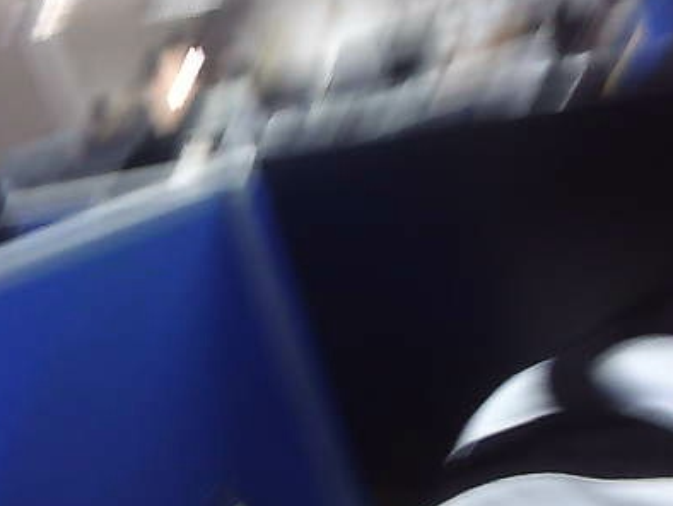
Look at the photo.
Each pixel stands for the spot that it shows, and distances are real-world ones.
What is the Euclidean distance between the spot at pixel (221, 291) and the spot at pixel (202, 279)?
My estimate is 1.0 inches.

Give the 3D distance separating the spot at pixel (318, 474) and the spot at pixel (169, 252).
roughly 12.5 inches

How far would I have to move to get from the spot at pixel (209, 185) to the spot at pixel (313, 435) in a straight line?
Close to 12.2 inches.

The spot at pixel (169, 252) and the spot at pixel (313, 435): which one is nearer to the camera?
The spot at pixel (169, 252) is in front.

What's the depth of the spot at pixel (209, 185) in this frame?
It's about 31.7 inches away.

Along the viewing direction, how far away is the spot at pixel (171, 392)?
Depth: 30.1 inches.

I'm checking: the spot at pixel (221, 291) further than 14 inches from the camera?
yes

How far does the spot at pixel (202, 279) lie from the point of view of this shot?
Roughly 31.2 inches.

